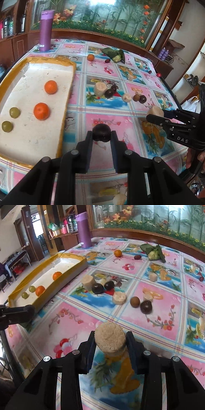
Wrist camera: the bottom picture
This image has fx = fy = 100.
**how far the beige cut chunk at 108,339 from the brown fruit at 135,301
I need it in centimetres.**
The distance of the beige cut chunk at 108,339 from the brown fruit at 135,301 is about 11.4 cm.

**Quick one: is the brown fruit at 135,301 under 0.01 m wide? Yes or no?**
no

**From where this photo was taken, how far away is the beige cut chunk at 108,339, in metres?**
The z-distance from the camera to the beige cut chunk at 108,339 is 0.103 m.

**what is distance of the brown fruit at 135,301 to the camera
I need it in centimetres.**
Looking through the camera, the brown fruit at 135,301 is about 19.3 cm away.

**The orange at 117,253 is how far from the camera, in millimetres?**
The orange at 117,253 lies at roughly 342 mm from the camera.

